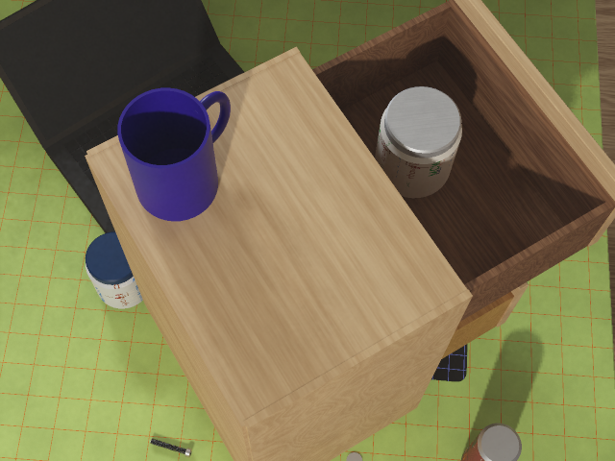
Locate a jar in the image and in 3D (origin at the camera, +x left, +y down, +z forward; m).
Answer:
(111, 272), at (0.255, 0.054, 1.286)

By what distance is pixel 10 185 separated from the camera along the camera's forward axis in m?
1.45

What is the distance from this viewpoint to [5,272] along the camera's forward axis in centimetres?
139.6

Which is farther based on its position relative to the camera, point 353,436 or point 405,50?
point 353,436

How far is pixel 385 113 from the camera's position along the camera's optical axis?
3.410 feet

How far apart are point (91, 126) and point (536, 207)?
0.70 m

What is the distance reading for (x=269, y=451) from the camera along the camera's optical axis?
3.331ft

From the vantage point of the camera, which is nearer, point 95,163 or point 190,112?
point 190,112

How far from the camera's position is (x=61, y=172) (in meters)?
1.45

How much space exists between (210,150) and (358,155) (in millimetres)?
168

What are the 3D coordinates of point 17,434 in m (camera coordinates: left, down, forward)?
(0.383, 0.270, 1.304)

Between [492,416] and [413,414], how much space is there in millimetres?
106

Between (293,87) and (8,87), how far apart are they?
22.33 inches

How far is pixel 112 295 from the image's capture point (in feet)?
4.33

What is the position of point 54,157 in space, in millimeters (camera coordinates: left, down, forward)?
(373, -108, 1456)

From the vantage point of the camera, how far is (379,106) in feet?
3.83

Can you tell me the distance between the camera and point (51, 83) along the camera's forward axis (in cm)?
142.7

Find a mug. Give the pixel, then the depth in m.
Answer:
[172,140], 0.961 m

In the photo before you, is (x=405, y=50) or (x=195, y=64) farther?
(x=195, y=64)
